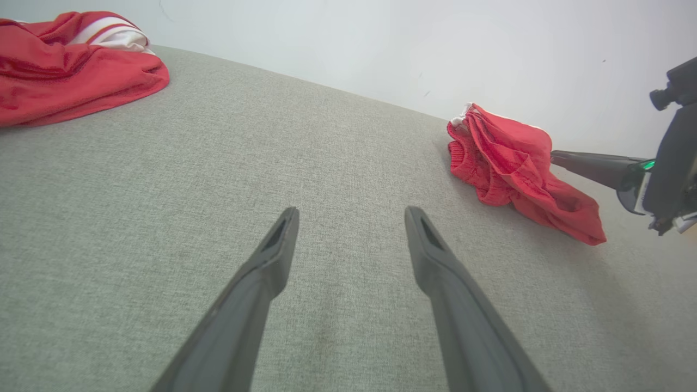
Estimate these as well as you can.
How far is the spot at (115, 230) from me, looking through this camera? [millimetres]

Around 167 millimetres.

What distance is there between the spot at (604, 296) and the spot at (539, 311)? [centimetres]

The distance is about 9.6 centimetres.

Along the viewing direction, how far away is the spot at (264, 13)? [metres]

It's roughly 0.534 metres from the lens.

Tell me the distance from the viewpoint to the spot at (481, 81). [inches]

I'd estimate 24.9 inches.

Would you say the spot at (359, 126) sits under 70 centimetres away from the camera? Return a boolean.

true

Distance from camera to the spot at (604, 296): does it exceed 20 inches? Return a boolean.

false

